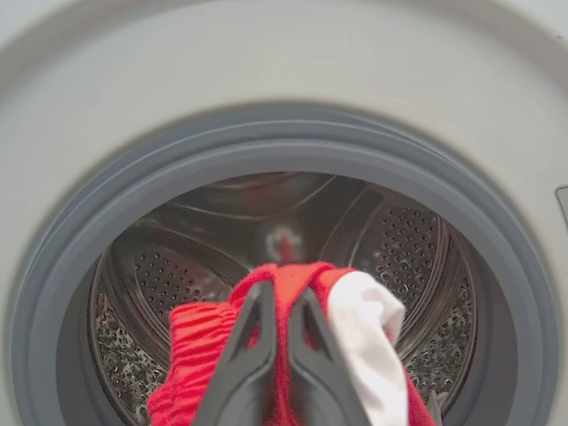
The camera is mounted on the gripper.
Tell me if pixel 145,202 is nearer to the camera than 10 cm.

nope

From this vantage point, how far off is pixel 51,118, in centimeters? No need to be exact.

19

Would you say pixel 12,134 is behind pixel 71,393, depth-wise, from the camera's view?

nope

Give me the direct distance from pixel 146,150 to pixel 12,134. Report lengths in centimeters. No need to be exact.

6

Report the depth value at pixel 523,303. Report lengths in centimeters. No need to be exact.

21

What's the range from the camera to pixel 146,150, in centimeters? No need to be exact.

20

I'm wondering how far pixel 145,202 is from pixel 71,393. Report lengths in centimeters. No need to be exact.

16

